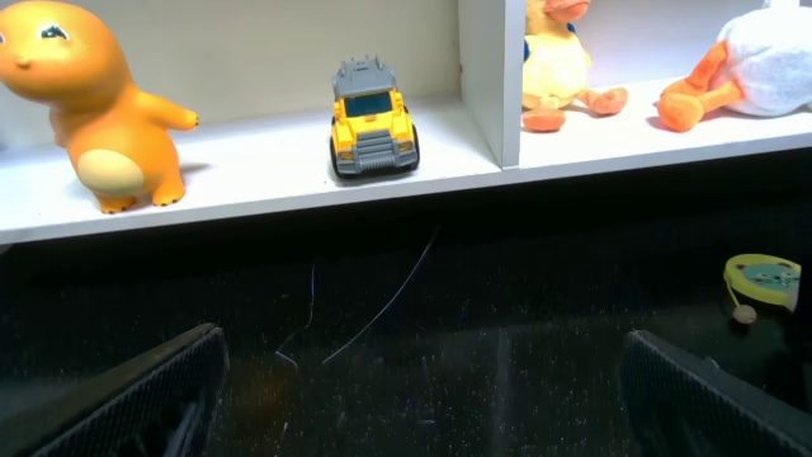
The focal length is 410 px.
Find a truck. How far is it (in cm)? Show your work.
Location: (371, 132)
Endpoints: (331, 120), (407, 111)
Apparent size = √((407 - 331)² + (120 - 111)²) = 77 px
Real size ≈ 5.4 cm
Depth = focal length × real size / apparent size = 410 × 5.4 / 77 = 28.8 cm
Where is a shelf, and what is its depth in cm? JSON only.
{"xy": [255, 172], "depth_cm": 33.5}
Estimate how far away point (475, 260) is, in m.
0.371
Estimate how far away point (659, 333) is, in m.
0.282
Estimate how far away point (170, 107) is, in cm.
29.7
